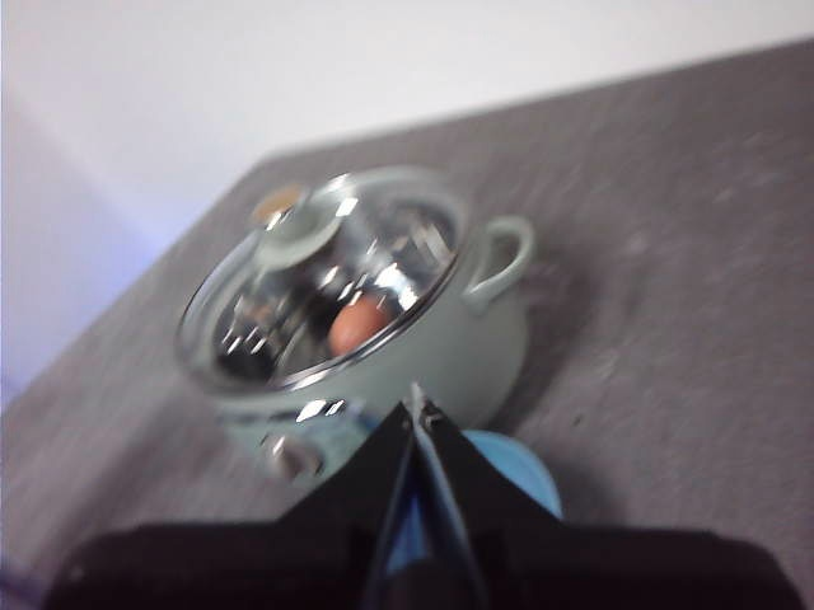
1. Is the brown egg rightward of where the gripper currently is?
no
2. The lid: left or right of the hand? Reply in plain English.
The lateral correction needed for the lid is to the left.
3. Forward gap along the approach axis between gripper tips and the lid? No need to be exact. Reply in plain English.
In the pointing direction, the distance still to close between the jaws and the lid is 345 mm.
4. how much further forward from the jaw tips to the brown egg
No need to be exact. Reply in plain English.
In the pointing direction, the distance still to close between the jaws and the brown egg is 291 mm.
